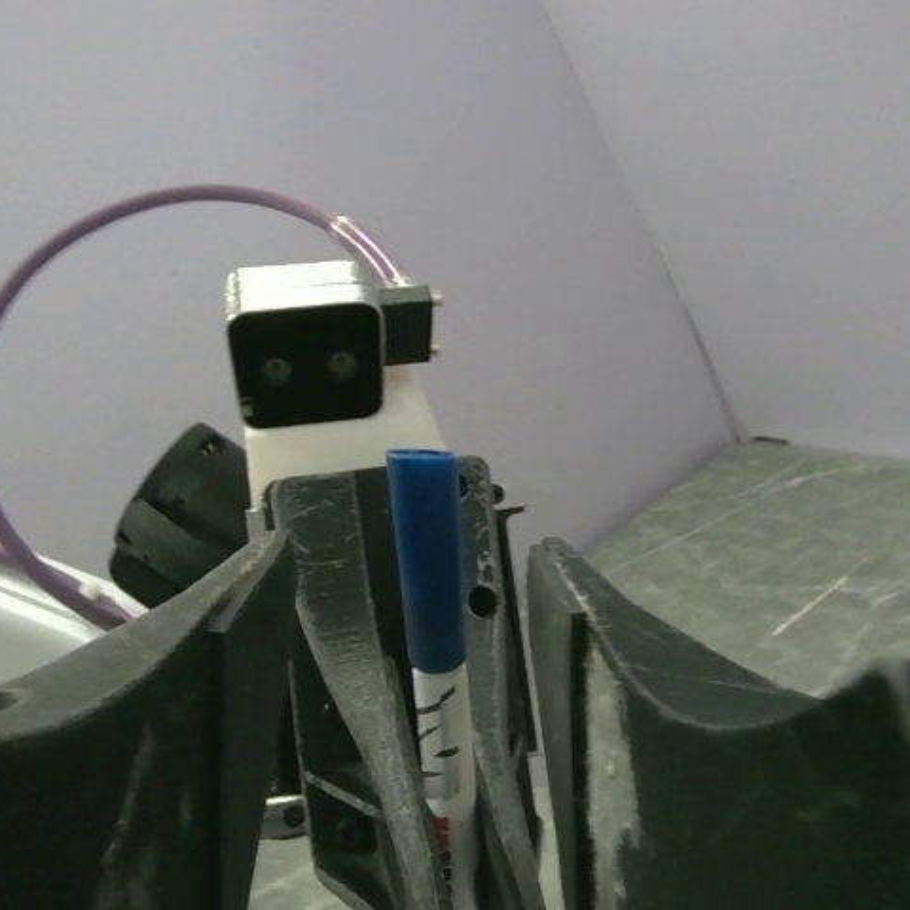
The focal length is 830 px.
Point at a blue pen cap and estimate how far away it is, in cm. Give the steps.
Pixel: (421, 473)
Endpoints: (399, 562), (463, 557)
Size in pixels = sqrt((463 - 399)^2 + (562 - 557)^2) = 64 px
Physical size ≈ 1.1 cm
Depth = focal length * physical size / size in pixels = 830 * 1.1 / 64 = 14.3 cm
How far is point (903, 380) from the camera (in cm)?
72.4
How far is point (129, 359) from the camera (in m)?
0.721
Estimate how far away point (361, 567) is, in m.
0.204
